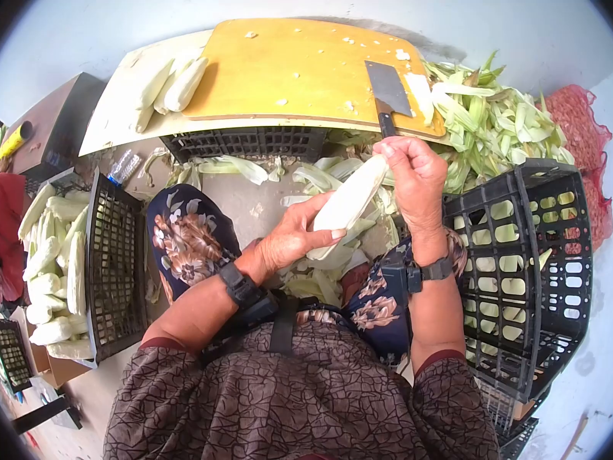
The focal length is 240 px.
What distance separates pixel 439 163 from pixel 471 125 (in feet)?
1.09

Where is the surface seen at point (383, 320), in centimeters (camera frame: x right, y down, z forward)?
(12.2, 14.5, 34.5)

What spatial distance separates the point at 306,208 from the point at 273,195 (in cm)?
41.3

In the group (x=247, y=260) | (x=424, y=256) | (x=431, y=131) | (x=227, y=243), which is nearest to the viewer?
(x=424, y=256)

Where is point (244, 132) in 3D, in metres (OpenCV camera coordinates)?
(-0.166, -0.256, 0.569)

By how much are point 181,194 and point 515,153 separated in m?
0.80

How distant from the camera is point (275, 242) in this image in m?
0.29

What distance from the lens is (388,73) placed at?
0.47 meters

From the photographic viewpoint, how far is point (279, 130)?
1.898ft

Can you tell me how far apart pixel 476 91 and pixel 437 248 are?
46.6 cm

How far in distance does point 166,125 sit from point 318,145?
40.6cm

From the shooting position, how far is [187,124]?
1.311 feet

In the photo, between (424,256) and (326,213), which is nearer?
(424,256)

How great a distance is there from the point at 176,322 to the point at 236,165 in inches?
21.51

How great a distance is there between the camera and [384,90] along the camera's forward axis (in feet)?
1.47

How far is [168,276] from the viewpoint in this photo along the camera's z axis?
0.941ft

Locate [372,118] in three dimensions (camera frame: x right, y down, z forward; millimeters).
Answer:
(133, -229, 431)

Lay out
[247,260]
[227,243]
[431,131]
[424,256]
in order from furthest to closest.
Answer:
[431,131] > [227,243] > [247,260] > [424,256]

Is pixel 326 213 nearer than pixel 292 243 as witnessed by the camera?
No

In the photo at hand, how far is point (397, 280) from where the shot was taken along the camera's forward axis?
10.47 inches

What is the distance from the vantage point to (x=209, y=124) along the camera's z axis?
410 mm

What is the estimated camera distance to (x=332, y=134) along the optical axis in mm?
722

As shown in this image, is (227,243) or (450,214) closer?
(227,243)
